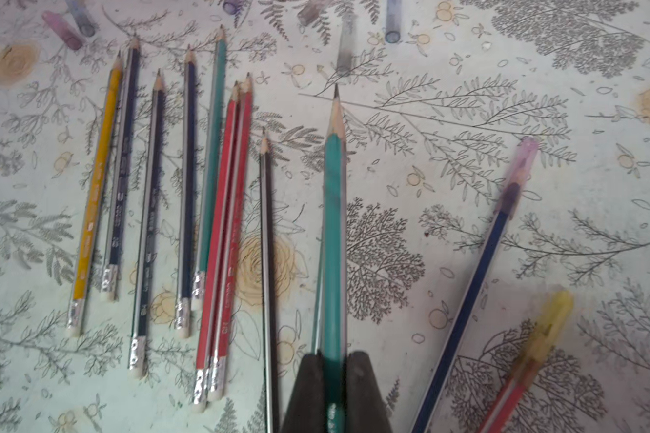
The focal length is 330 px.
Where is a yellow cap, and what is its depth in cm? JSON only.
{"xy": [558, 307], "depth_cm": 15.8}
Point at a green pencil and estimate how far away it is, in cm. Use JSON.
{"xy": [213, 132], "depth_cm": 21.2}
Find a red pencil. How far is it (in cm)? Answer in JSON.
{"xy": [233, 229], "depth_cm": 19.0}
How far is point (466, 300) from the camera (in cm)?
16.8
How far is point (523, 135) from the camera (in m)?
0.196
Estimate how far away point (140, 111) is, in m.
0.231
